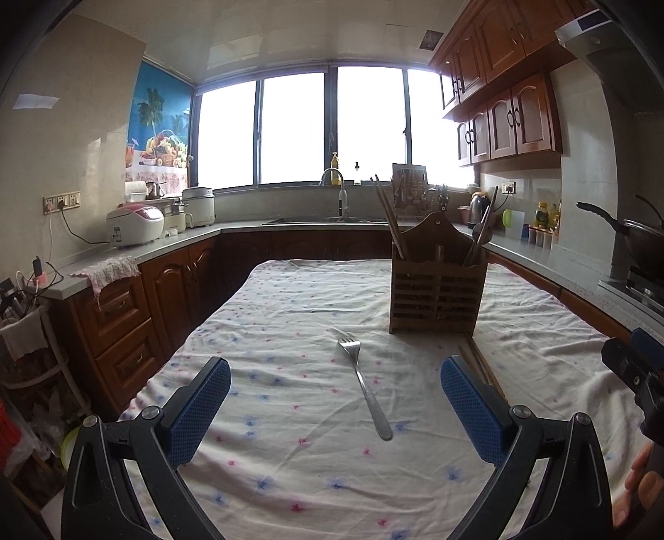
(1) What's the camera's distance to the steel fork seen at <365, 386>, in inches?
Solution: 11.7 inches.
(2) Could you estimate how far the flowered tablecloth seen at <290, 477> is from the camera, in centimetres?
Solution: 17.5 centimetres.
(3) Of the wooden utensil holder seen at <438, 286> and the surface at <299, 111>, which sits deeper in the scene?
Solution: The surface at <299, 111>.
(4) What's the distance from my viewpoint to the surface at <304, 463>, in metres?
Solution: 0.191 metres.
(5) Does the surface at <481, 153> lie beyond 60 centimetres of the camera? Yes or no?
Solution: Yes.
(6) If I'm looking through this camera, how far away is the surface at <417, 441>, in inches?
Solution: 8.4 inches.
